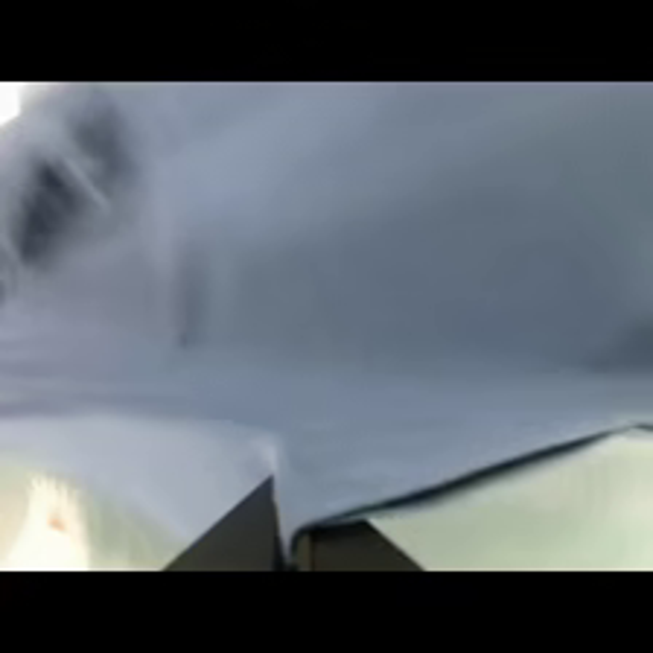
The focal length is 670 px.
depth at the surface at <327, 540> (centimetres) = 14.6
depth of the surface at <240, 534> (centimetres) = 14.7
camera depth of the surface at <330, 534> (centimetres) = 14.8
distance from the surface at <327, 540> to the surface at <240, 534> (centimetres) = 1.9
